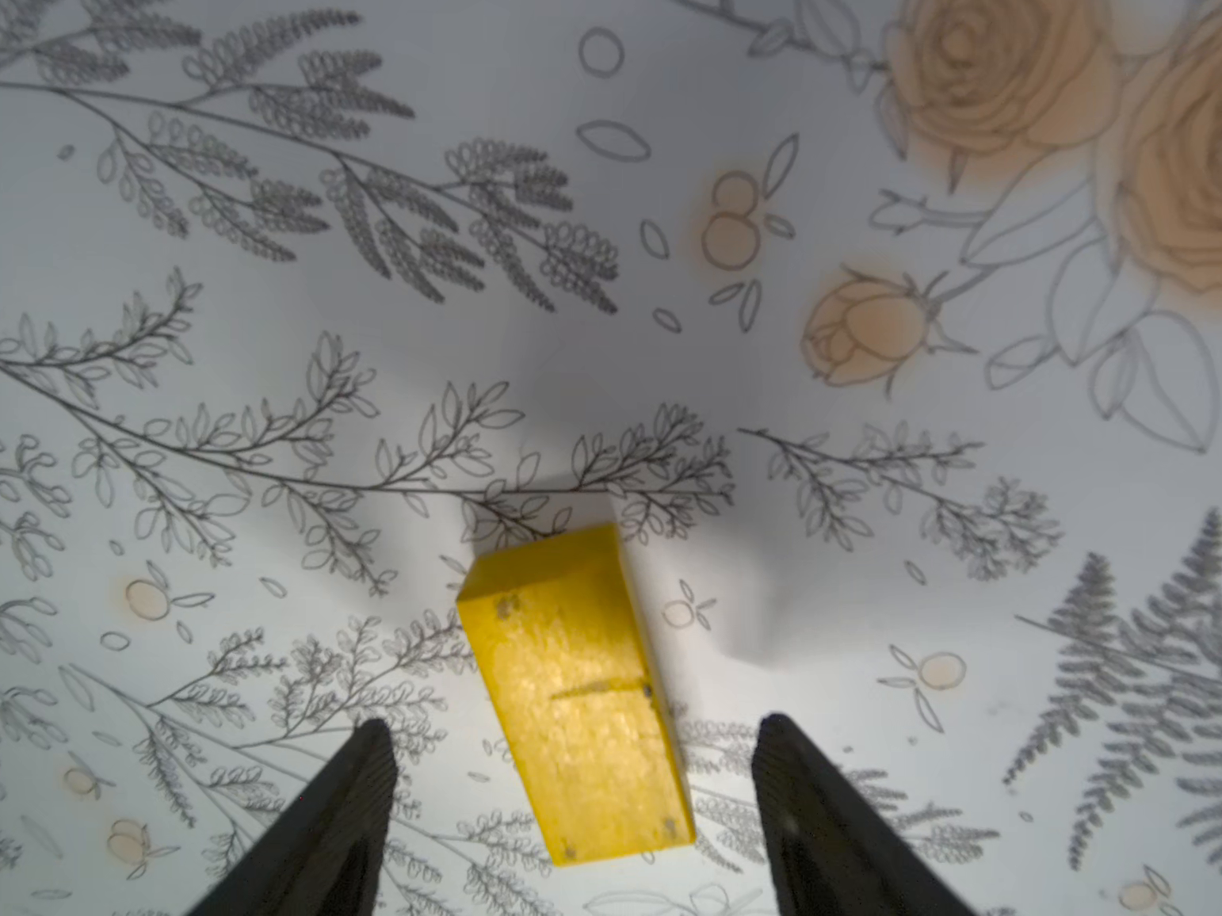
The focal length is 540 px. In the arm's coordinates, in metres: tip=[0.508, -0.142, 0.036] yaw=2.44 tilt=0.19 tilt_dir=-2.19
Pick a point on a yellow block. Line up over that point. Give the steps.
Yellow block: pixel (564, 665)
Where the gripper would land: (569, 737)
Gap right in the picture ≈ 0.000 m
Gap up in the picture ≈ 0.014 m
Picture right, in the arm's axes = (cos(yaw), sin(yaw)) = (cos(2.44), sin(2.44)) = (-0.764, 0.645)
Picture up, in the arm's axes = (-sin(yaw), cos(yaw)) = (-0.645, -0.764)
Move = gap right · picture right + gap up · picture up = 0.000 · (-0.764, 0.645) + 0.014 · (-0.645, -0.764) = (-0.009, -0.011) m
New position = tip + move = (0.508, -0.142) + (-0.009, -0.011) = (0.499, -0.153) m
Distance to move = √((-0.009)² + (-0.011)²) = 0.014 m
Lined up before the move (within 0.02 m)? 0.014 < 0.02, so yes
